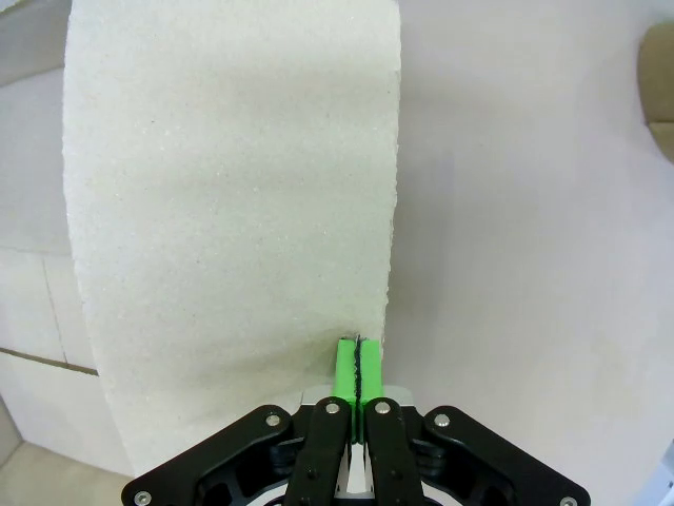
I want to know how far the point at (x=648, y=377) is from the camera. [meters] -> approx. 0.241 m
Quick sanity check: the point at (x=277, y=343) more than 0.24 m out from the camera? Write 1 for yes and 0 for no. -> 0
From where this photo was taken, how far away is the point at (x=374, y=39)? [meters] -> approx. 0.107 m
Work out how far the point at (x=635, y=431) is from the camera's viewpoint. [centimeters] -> approx. 26.0 cm
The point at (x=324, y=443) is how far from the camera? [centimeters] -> approx. 8.9 cm
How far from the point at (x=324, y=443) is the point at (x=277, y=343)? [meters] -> approx. 0.056 m
